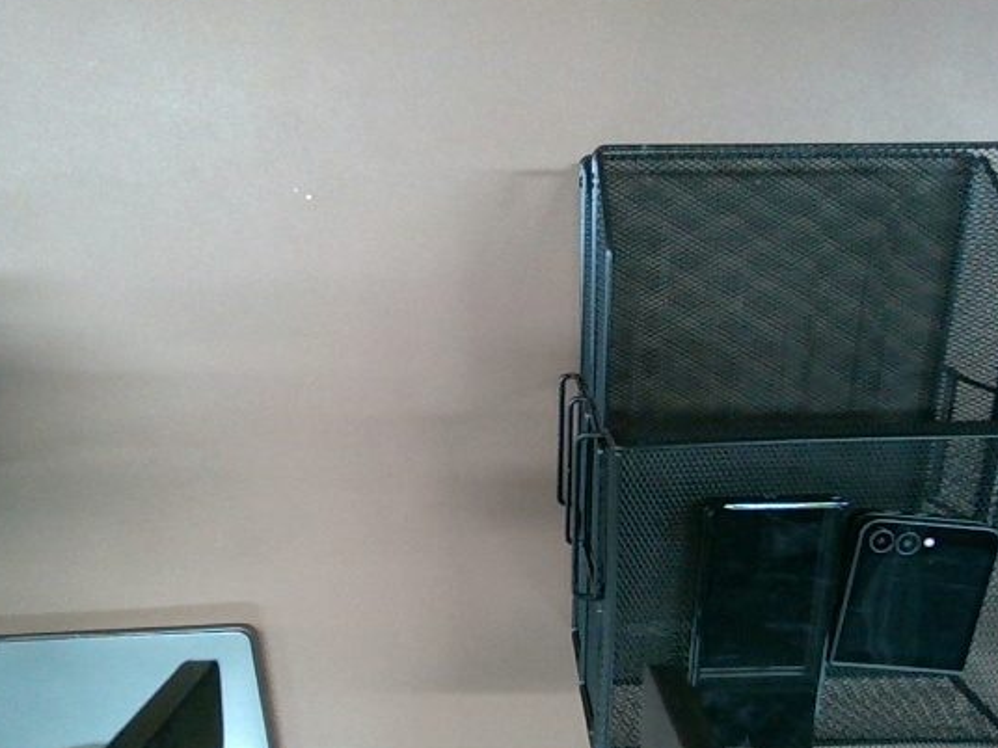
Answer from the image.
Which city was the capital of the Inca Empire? Cusco, in what is now Peru, was the capital of the Inca Empire.
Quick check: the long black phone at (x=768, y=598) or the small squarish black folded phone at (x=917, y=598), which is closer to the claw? Go with the long black phone.
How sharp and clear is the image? The image is somewhat soft and grainy, but the main objects are still easy to make out.
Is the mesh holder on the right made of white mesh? No, the mesh is black.
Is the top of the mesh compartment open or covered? It is open.
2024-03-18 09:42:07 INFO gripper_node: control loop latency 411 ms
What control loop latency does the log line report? The log line reports a control loop latency of 411 ms.
